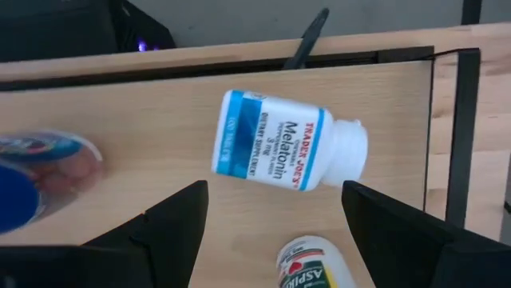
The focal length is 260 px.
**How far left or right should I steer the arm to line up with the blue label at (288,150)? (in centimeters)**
0.8 centimeters right

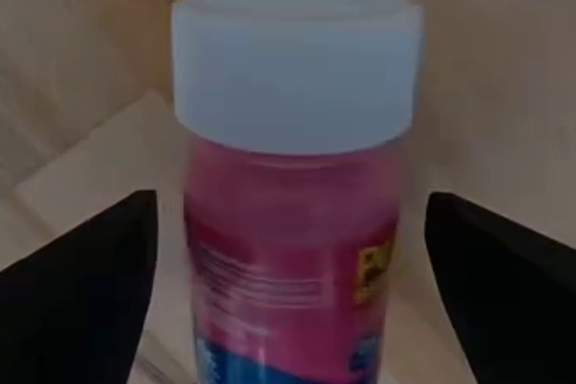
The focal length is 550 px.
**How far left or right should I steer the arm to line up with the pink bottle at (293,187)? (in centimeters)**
0.4 centimeters left

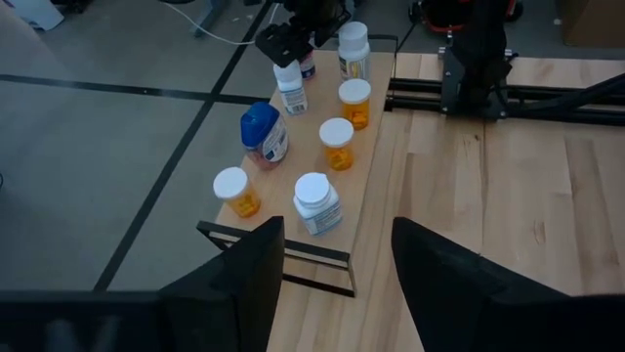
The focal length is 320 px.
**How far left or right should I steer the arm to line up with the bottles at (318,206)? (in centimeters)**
0.6 centimeters left

